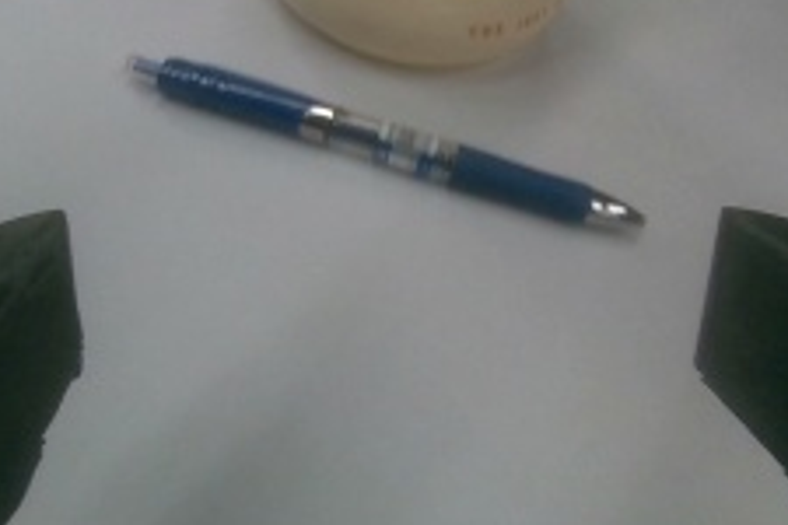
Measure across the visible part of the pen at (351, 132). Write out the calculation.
Actual size ≈ 15.1 cm
Opposite edges: (129, 61), (643, 226)
Size in the image = √((643 - 129)² + (226 - 61)²) = 540 px
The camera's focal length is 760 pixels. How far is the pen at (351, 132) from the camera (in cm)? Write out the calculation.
Distance = focal length × actual size / size in the image = 760 × 15.1 / 540 = 21.3 cm
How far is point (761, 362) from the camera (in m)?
0.083
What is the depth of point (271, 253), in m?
0.190
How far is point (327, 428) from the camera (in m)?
0.163
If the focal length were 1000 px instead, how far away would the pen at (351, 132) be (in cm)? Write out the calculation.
Distance = focal length × actual size / size in the image = 1000 × 15.1 / 540 = 28.0 cm
